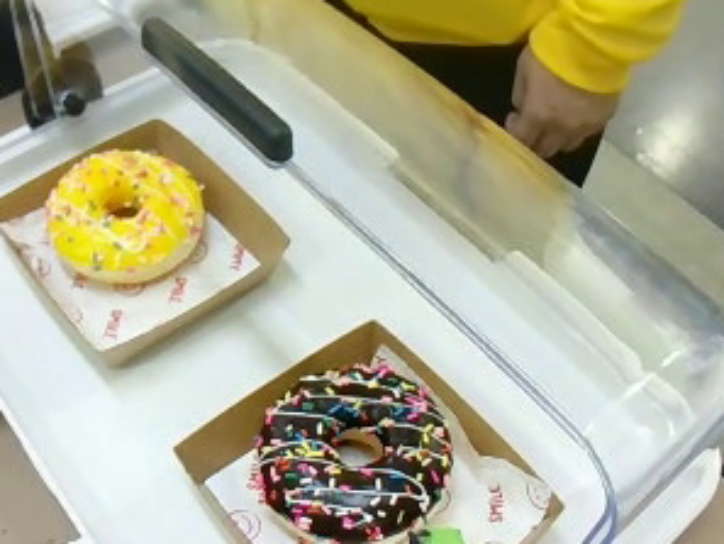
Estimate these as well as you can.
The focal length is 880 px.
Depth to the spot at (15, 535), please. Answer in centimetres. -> 40.3
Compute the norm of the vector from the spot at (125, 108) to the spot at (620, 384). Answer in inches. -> 15.7
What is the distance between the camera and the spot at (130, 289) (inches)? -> 19.4
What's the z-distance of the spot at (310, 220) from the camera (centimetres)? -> 54.0
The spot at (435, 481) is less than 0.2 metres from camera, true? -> Nope.
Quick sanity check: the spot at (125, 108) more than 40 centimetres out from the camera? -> Yep.
